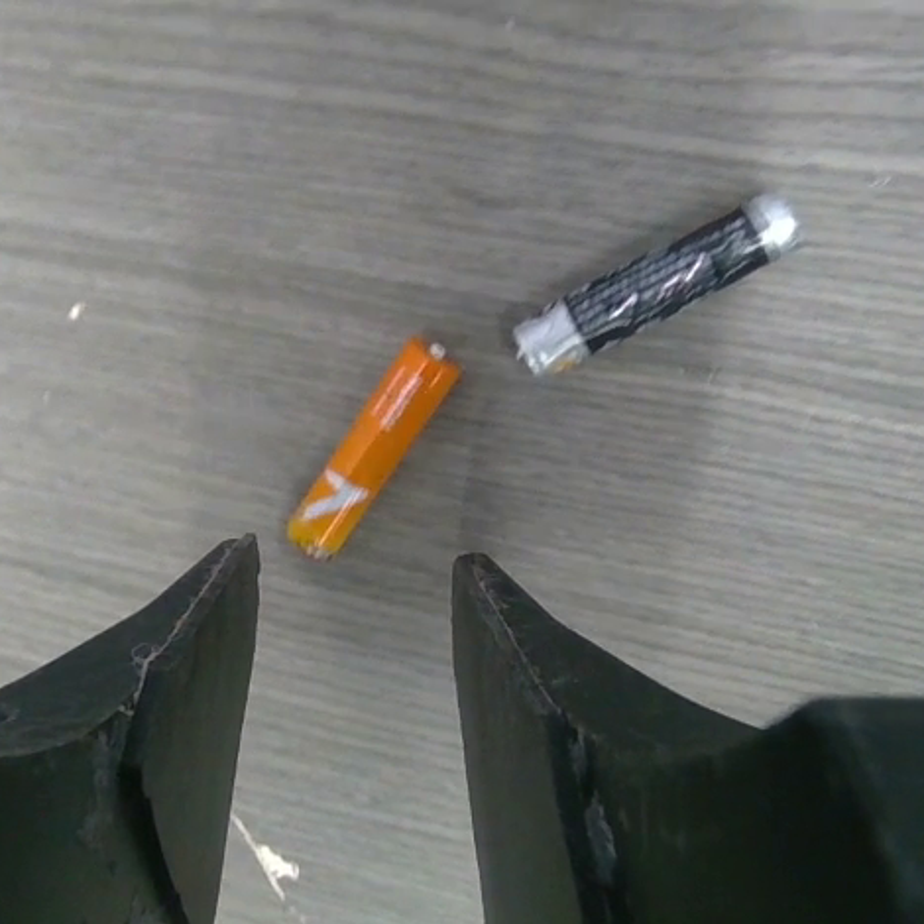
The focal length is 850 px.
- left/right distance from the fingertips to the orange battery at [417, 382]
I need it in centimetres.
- Right by 1.1cm
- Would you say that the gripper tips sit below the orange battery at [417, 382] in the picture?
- Yes
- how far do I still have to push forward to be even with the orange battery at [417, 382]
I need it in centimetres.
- 1.7cm
